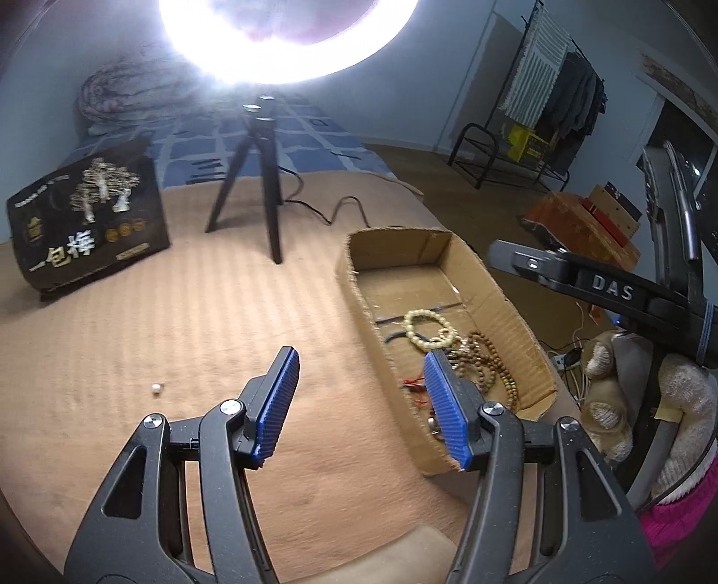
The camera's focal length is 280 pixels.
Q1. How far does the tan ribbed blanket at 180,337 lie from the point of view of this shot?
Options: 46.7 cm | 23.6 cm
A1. 23.6 cm

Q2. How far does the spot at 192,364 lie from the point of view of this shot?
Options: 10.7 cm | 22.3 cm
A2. 22.3 cm

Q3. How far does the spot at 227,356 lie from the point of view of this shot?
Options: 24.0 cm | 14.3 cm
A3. 24.0 cm

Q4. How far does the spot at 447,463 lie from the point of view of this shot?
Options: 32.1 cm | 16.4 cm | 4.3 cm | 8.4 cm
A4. 16.4 cm

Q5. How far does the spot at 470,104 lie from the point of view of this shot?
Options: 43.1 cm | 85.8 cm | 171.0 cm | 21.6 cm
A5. 171.0 cm

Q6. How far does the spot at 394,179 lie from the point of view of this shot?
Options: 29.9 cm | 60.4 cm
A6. 60.4 cm

